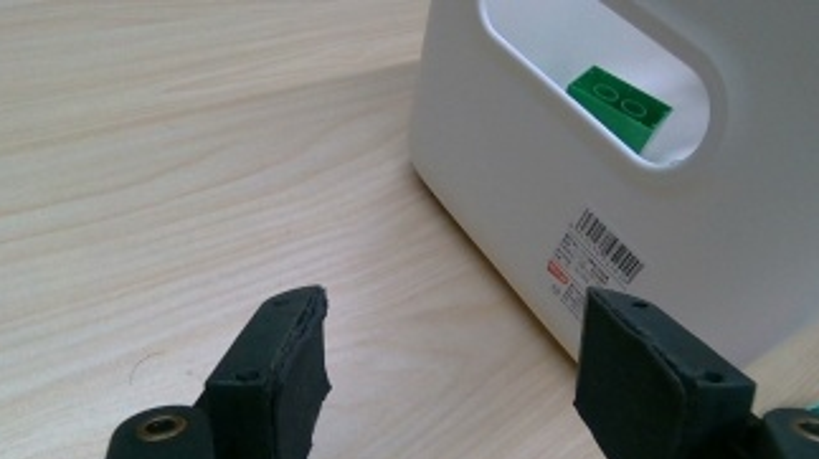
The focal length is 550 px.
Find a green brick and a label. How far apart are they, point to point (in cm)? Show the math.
Green brick: at (630, 112), depth ≈ 27.0 cm
Label: at (592, 259), depth ≈ 16.7 cm
Gap in the image plane ≈ 9.7 cm
Depth gap = 27.0 − 16.7 = 10.3 cm
Total distance = √(gap in the image plane² + depth gap²) = √(9.7² + 10.3²) = 14.1 cm
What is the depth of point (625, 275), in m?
0.159
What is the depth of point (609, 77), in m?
0.282
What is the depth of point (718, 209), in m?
0.129
